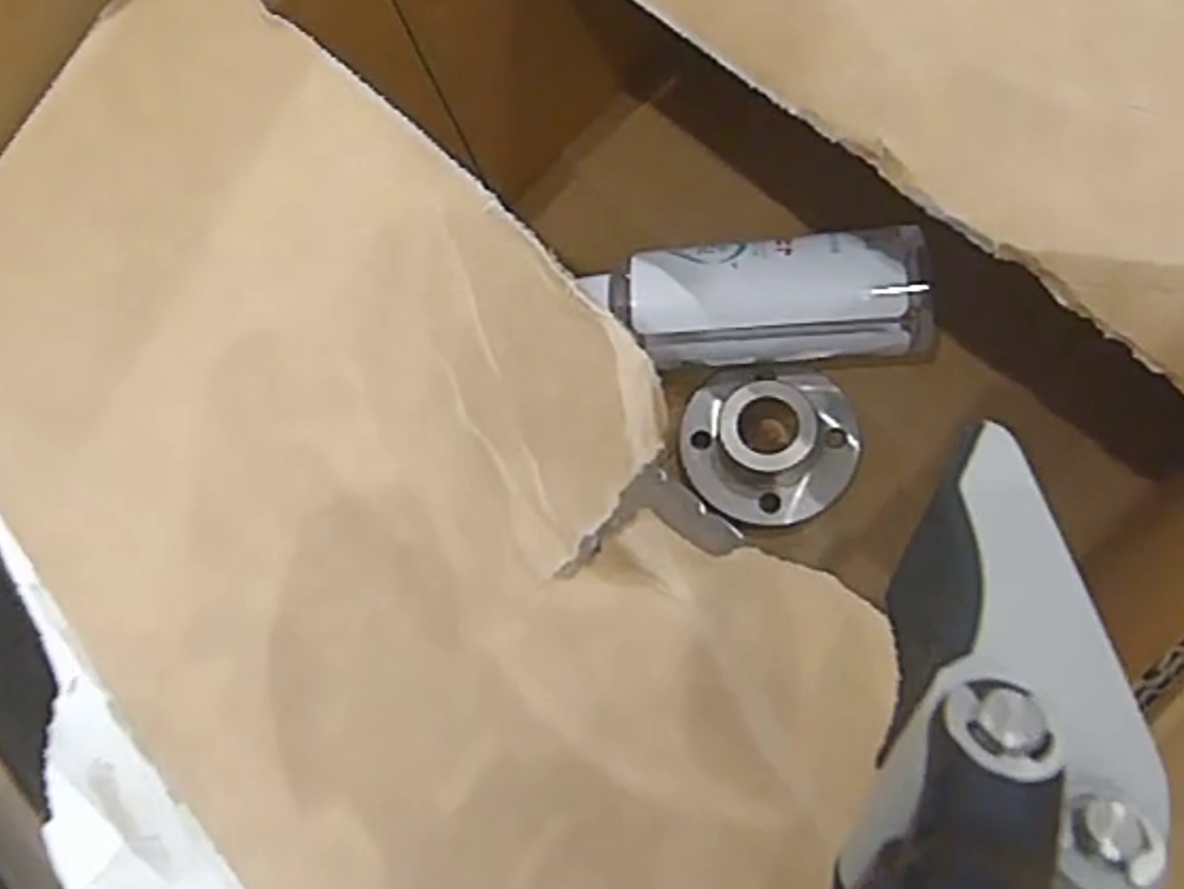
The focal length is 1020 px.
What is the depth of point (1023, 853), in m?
0.076
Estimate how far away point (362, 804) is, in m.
0.176
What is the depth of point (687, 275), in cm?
32.2
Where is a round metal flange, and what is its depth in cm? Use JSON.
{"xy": [768, 447], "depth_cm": 33.1}
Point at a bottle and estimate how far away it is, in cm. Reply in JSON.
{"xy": [806, 300], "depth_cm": 30.9}
